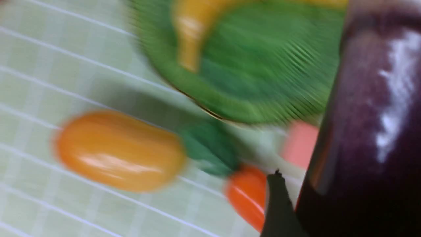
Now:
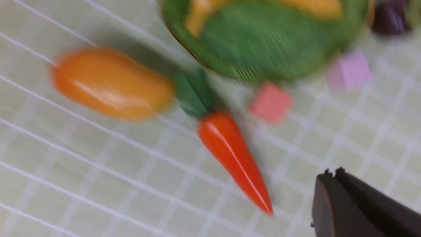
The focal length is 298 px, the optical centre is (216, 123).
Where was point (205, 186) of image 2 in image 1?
out of view
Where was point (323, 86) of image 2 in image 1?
hidden
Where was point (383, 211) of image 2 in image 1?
on the gripper
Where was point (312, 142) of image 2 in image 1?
hidden
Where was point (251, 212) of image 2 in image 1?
out of view
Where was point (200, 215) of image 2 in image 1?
out of view
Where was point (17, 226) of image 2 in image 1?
out of view
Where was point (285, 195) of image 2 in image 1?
out of view
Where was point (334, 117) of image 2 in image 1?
hidden
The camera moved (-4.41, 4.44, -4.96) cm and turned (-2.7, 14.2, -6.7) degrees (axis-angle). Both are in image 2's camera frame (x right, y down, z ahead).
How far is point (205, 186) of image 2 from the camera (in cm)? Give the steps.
Same point in image 1: out of view, so can't triangulate
Depth by eye ≈ 34.4 cm
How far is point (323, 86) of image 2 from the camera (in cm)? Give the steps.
Same point in image 1: hidden, so can't triangulate
Depth by eye ≈ 37.0 cm
